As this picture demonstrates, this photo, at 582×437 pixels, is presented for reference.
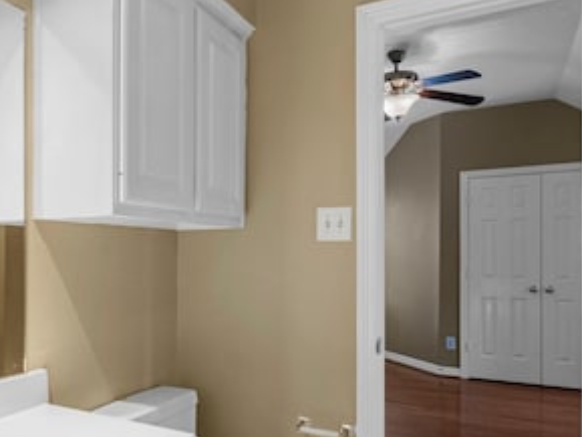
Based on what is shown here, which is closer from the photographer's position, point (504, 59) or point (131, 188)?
point (131, 188)

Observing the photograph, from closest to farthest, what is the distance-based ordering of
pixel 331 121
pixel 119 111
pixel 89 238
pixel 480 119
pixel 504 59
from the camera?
pixel 119 111
pixel 89 238
pixel 331 121
pixel 504 59
pixel 480 119

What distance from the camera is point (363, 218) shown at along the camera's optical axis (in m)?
2.03

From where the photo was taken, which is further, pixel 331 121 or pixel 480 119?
pixel 480 119

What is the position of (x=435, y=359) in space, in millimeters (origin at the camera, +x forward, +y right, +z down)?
(5841, 1371, 1419)

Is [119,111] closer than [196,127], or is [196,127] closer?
[119,111]

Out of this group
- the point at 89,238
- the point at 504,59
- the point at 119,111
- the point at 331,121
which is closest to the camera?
the point at 119,111

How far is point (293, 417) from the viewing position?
2094mm

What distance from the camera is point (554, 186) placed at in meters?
5.52

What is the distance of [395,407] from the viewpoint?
14.9 ft

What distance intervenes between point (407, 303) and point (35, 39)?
5.32 meters

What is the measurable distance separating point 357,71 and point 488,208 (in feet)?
13.1

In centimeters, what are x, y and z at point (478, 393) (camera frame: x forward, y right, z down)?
(511, 154, 152)

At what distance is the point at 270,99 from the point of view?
2.22 m

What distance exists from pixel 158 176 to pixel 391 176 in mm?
5081

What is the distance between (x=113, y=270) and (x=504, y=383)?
464 centimetres

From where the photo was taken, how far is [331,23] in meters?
2.14

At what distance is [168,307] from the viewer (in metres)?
2.21

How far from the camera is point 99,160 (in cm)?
143

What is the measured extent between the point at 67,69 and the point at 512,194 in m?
4.92

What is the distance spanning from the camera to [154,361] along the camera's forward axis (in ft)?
6.82

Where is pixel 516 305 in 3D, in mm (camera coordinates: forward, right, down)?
(5567, 1981, 813)

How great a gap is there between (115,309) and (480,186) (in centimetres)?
462
